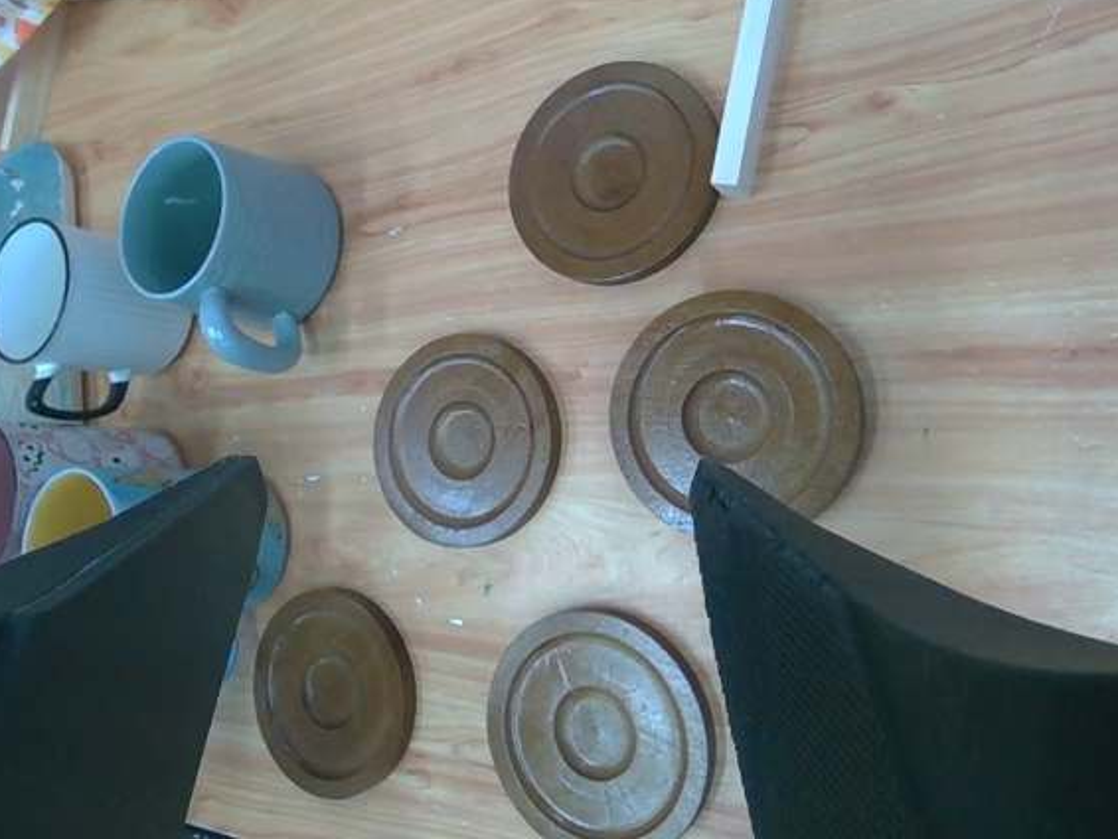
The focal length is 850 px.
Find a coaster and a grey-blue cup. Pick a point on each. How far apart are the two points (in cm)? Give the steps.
Coaster: pixel (611, 192), depth ≈ 41.3 cm
Grey-blue cup: pixel (234, 216), depth ≈ 44.3 cm
Offset in the image plane ≈ 19.3 cm
Depth offset = 44.3 - 41.3 = 3.0 cm
Distance = sqrt(offset in the image plane^2 + depth offset^2) = sqrt(19.3^2 + 3.0^2) = 19.5 cm
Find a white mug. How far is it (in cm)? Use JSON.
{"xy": [70, 320], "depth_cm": 48.9}
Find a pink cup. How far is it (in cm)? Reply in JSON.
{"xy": [6, 455], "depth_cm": 46.6}
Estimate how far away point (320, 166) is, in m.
0.525
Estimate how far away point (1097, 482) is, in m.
0.305
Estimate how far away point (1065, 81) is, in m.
0.325
